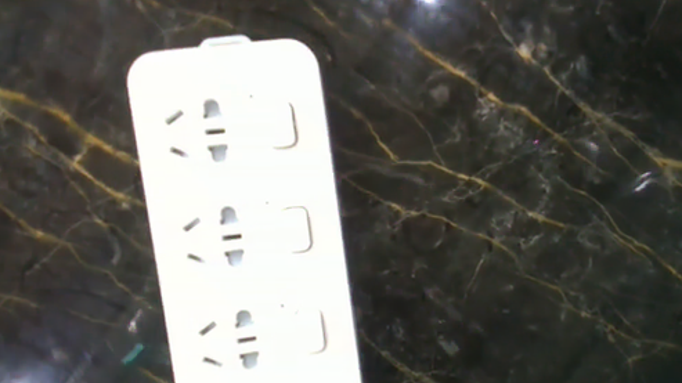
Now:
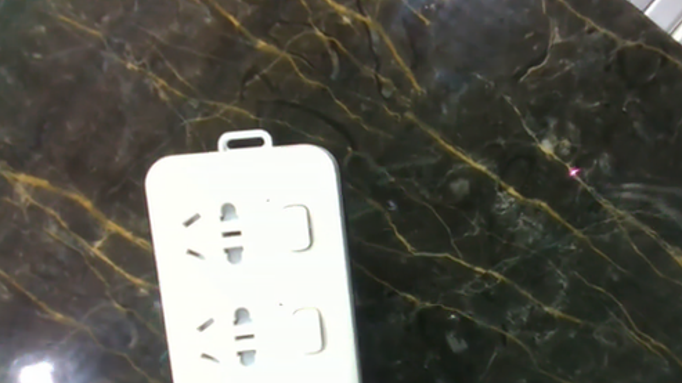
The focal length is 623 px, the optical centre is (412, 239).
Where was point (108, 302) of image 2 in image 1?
[89, 217]
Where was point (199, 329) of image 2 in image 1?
[184, 230]
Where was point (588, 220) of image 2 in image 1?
[567, 124]
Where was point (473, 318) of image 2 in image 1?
[458, 226]
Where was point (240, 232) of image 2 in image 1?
[223, 130]
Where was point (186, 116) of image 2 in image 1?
[164, 27]
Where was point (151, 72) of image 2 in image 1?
out of view
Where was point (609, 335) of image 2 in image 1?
[593, 238]
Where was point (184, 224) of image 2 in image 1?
[167, 122]
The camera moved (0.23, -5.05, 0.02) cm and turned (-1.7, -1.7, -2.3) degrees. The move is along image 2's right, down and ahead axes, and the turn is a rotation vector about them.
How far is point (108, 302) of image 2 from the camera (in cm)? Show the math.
Match in image 1: (89, 217)
Lens distortion: small
Corrected for the turn = (89, 217) rotated by (1.7, 1.7, 2.3) degrees = (113, 187)
Parallax in y = 187 - 302 = -115 px
Pixels from centre = 187 - 239 = -52 px
Depth = (focal length · move down - pixels from centre · move ahead) / parallax = (623 · (-5.05) - (-52) · 0.02) / (-115) = (-3146.15 - (-1.04)) / (-115) = -3145.11 / (-115) = 27.3 cm
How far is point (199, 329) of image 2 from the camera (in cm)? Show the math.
Match in image 1: (184, 230)
Lens distortion: small
Corrected for the turn = (184, 230) rotated by (1.7, 1.7, 2.3) degrees = (205, 203)
Parallax in y = 203 - 329 = -126 px
Pixels from centre = 203 - 239 = -36 px
Depth = (focal length · move down - pixels from centre · move ahead) / parallax = (623 · (-5.05) - (-36) · 0.02) / (-126) = (-3146.15 - (-0.72)) / (-126) = -3145.43 / (-126) = 25.0 cm
